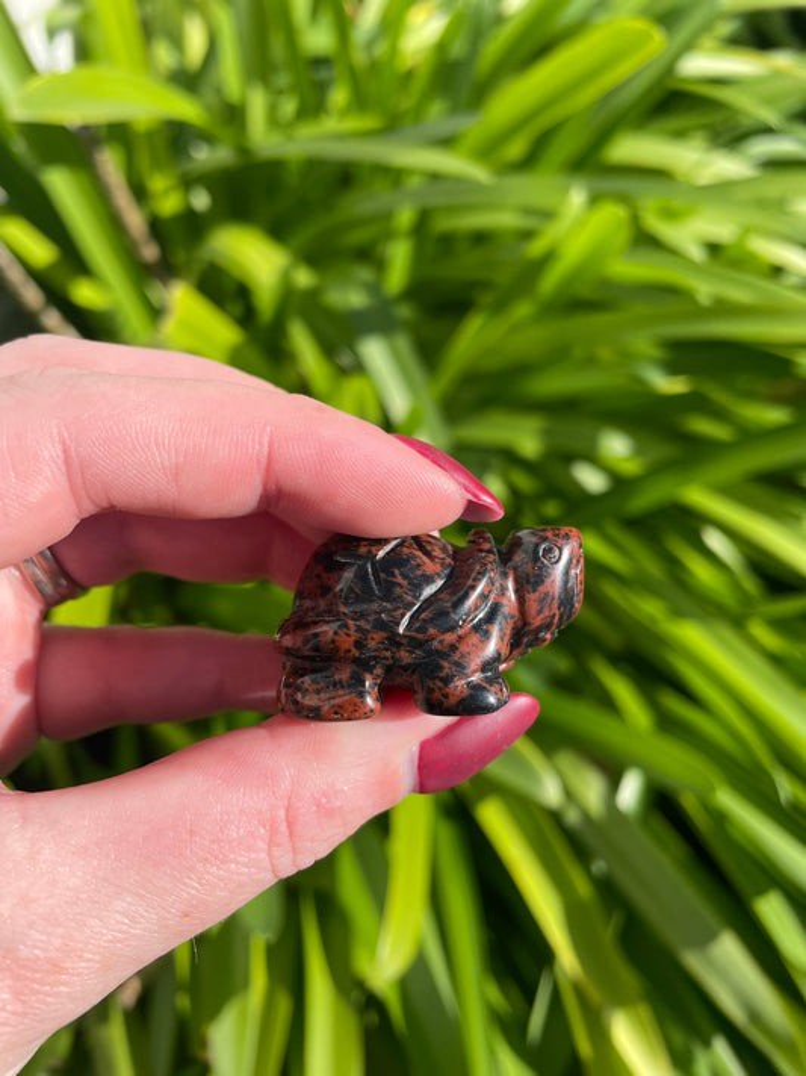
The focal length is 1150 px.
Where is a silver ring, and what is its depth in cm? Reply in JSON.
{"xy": [49, 578], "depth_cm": 19.1}
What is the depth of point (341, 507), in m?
0.17
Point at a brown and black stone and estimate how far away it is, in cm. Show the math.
Position in the image: (424, 621)
Endpoints: (285, 657), (581, 575)
Size in pixels = sqrt((581 - 285)^2 + (657 - 575)^2) = 307 px
Actual size ≈ 4.3 cm
Distance = focal length * actual size / size in pixels = 1150 * 4.3 / 307 = 16.1 cm
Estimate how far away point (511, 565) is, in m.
0.17
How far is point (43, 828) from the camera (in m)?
0.14
